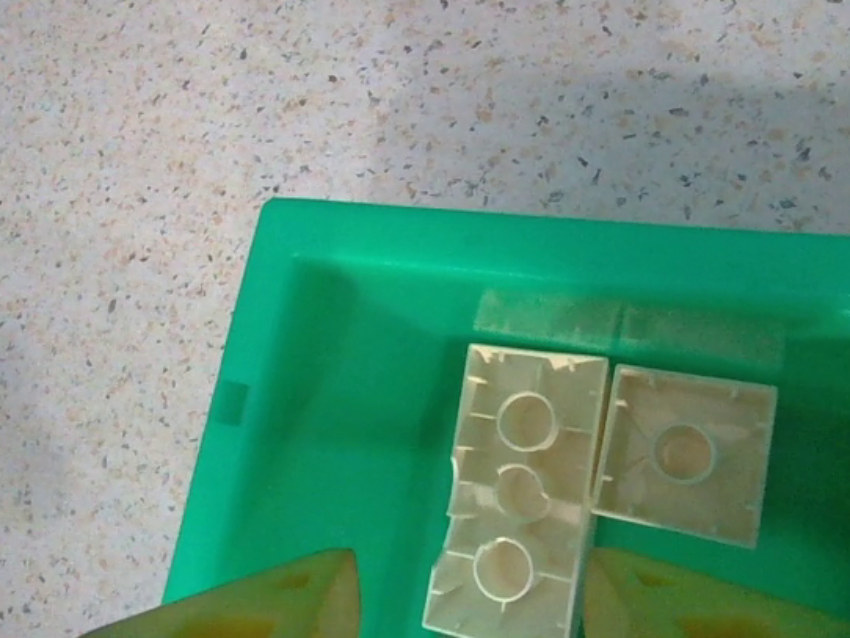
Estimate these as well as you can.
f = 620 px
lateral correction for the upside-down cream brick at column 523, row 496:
right
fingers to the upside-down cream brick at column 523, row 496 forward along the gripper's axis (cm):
3.7
